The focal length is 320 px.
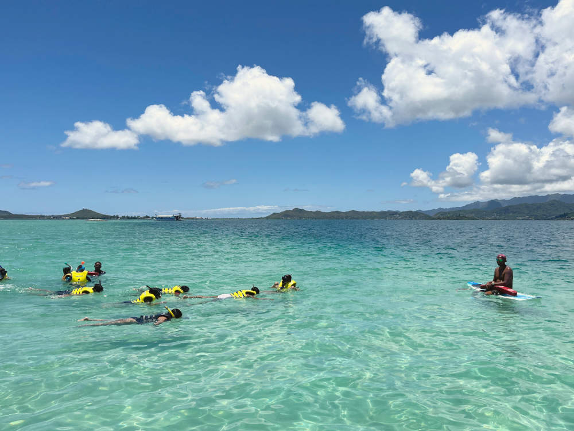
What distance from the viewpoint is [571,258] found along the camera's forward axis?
37781mm

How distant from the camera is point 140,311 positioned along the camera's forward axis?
16000 millimetres

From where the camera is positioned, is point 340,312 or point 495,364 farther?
point 340,312

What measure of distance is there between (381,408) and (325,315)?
7490 mm

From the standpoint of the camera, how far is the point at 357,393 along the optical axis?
8.16m

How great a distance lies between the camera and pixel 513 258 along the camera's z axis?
38969 millimetres

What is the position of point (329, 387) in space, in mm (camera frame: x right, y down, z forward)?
(1140, 4569, 8453)

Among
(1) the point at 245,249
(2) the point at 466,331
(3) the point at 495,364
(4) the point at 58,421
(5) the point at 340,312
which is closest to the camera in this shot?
(4) the point at 58,421

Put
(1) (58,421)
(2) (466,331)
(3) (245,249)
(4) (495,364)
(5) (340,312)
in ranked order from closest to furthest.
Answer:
(1) (58,421)
(4) (495,364)
(2) (466,331)
(5) (340,312)
(3) (245,249)

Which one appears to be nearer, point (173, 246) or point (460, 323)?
point (460, 323)

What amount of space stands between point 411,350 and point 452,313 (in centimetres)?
584

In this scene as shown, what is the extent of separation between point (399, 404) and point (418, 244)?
5606cm

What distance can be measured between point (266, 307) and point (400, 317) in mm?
6641

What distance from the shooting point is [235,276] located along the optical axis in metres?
26.0

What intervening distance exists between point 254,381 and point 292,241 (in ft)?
189

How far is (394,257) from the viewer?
39375mm

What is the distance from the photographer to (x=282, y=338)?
1193 cm

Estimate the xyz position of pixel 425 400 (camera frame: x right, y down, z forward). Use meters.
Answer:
(3.44, 4.60, 7.89)

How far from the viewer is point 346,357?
10227mm

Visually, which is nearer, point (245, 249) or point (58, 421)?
point (58, 421)

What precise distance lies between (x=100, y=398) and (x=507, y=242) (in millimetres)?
75813

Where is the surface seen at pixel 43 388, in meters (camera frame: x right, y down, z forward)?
(-6.26, 4.44, 8.16)

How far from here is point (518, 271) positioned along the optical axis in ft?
94.9
